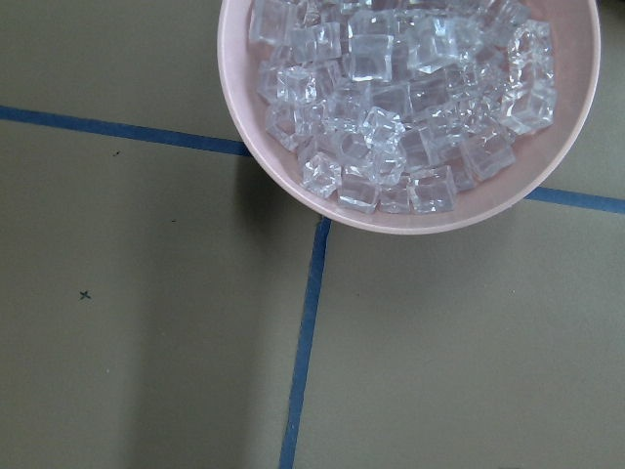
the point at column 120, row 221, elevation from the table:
0.0 cm
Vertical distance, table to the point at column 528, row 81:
6.8 cm
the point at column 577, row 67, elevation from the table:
8.4 cm
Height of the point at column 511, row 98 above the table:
6.4 cm
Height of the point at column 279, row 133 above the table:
5.9 cm
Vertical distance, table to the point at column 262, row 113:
6.0 cm
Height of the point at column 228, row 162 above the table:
0.0 cm
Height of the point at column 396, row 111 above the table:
6.5 cm
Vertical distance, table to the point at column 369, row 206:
5.9 cm
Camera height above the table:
34.2 cm
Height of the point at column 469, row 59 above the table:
6.8 cm
